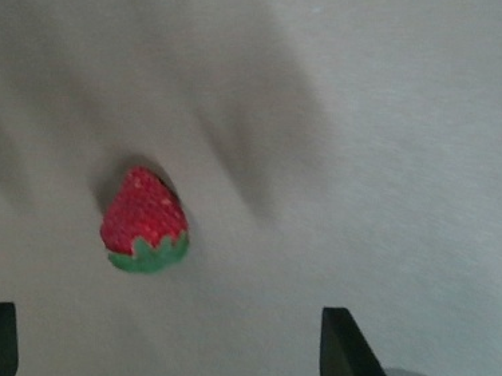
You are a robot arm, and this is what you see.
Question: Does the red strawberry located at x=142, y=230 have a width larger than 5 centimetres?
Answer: no

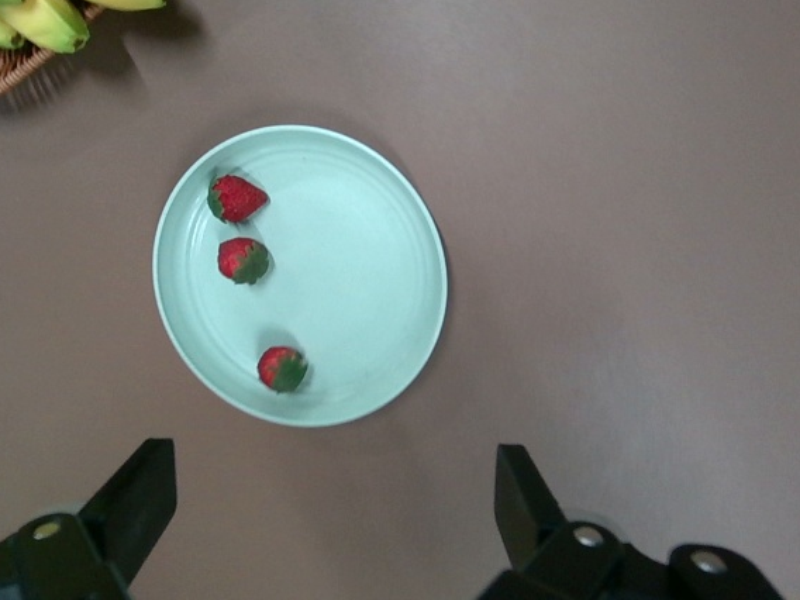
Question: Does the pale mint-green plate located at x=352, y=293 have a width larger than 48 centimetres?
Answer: no

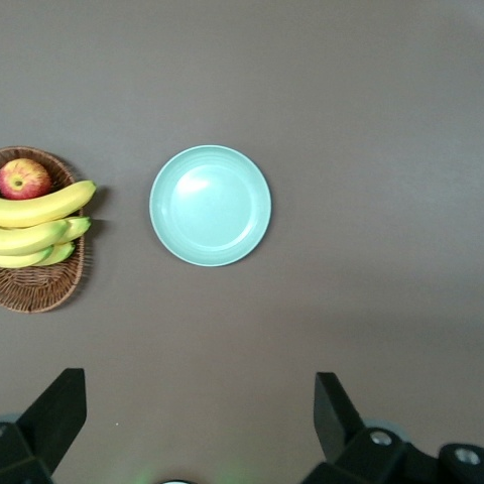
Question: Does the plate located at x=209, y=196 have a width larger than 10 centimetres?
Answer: yes

